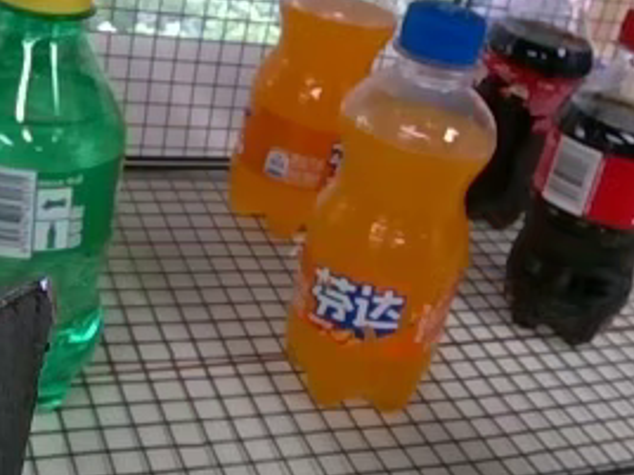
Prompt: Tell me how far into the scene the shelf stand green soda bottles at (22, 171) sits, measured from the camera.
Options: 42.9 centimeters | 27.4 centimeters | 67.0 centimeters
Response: 27.4 centimeters

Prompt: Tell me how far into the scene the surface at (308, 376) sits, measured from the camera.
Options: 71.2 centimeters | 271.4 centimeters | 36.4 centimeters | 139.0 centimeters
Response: 36.4 centimeters

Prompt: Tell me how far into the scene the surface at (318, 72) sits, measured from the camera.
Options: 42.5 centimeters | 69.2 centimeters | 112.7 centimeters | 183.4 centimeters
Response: 42.5 centimeters

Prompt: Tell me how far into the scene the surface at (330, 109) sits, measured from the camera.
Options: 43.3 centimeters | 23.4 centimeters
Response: 43.3 centimeters

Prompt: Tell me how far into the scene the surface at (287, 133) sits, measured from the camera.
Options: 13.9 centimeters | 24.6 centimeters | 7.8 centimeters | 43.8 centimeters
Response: 43.8 centimeters

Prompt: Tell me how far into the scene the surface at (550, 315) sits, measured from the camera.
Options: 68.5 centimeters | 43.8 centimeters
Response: 43.8 centimeters

